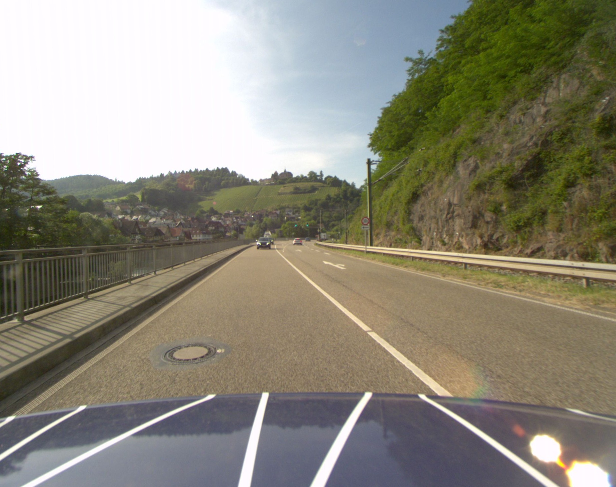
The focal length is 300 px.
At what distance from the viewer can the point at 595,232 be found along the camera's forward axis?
15.5m

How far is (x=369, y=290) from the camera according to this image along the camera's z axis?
9.47m

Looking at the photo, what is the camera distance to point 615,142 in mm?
15787

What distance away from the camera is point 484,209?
73.9ft

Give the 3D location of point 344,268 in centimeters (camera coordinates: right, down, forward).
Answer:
(164, 125, 1558)

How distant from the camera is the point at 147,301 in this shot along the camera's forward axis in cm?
694

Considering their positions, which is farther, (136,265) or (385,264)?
(385,264)

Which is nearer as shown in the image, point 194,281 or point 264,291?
point 264,291

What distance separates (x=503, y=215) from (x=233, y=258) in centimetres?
1808

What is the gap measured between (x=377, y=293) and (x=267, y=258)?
14559 millimetres

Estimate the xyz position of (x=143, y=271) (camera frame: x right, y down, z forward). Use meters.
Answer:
(-5.80, 0.98, 9.92)

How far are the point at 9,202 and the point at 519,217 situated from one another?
5203 centimetres

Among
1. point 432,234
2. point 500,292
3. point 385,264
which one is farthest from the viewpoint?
point 432,234

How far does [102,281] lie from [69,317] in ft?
6.68

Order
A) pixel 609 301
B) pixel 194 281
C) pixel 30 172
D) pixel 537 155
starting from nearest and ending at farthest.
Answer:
pixel 609 301
pixel 194 281
pixel 537 155
pixel 30 172

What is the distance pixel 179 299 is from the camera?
8137 mm

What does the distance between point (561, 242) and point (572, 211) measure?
1.53 metres

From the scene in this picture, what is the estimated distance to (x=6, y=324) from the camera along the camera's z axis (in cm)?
427

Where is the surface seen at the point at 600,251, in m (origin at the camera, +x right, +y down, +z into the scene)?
(12.64, 0.36, 15.52)

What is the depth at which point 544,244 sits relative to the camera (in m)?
18.1

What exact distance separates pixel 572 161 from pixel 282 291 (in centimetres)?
1651

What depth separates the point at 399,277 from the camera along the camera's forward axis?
1204cm
